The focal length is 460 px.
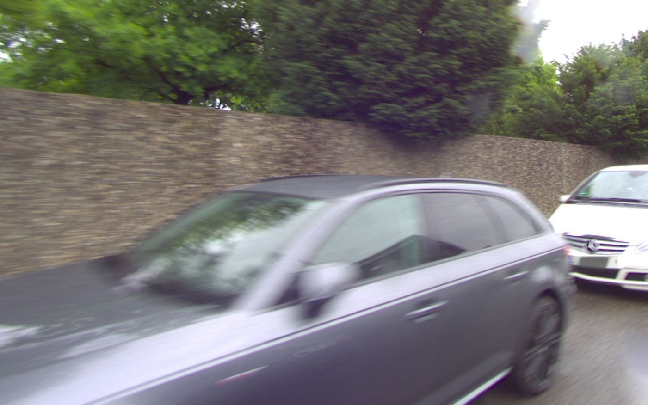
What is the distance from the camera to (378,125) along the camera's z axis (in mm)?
7895

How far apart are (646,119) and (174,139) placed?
1387 centimetres

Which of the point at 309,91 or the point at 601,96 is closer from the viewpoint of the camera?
the point at 309,91

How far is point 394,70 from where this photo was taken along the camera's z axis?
270 inches

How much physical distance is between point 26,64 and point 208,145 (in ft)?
26.6

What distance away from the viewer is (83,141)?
5180 mm

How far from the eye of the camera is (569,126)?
15104 millimetres

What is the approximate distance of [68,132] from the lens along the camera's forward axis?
511 centimetres

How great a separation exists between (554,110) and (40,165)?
13509mm

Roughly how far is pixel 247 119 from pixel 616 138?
42.2 feet

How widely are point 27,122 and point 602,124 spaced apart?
14017 millimetres

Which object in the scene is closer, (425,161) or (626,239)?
(626,239)

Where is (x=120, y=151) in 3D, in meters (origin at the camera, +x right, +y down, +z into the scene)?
(-2.34, -0.57, 5.43)

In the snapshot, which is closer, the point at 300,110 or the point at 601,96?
the point at 300,110

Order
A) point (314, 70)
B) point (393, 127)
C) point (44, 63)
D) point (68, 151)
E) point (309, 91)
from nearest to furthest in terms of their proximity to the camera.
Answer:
point (68, 151) < point (309, 91) < point (393, 127) < point (314, 70) < point (44, 63)

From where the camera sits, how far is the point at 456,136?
862 cm

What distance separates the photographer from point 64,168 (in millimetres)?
5084

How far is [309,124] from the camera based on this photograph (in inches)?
278

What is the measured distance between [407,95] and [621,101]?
9553 millimetres

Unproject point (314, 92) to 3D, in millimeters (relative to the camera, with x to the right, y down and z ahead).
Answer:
(-144, -1724, 7387)

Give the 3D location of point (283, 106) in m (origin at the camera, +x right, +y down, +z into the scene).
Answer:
(-0.67, -1.54, 7.61)

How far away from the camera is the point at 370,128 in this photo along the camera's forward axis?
7846mm

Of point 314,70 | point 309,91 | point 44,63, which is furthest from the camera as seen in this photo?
point 44,63
